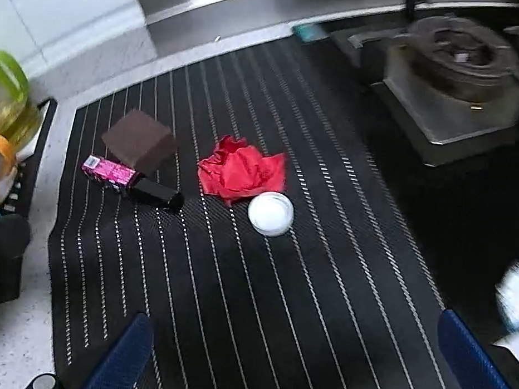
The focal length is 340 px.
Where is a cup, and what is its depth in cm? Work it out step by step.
Pixel: (271, 212)
Edge pixels: (247, 214), (293, 214)
Size in pixels = 293 − 247 = 46 px
Actual size ≈ 3.4 cm
Distance from the camera = focal length × actual size / size in pixels = 340 × 3.4 / 46 = 25.1 cm
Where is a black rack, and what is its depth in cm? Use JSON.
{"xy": [14, 200], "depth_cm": 30.7}
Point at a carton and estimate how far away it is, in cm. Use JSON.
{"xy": [129, 176], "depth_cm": 26.8}
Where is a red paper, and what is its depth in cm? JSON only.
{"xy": [241, 171], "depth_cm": 23.5}
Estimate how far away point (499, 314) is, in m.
0.200
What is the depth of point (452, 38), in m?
0.295
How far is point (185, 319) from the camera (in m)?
0.228
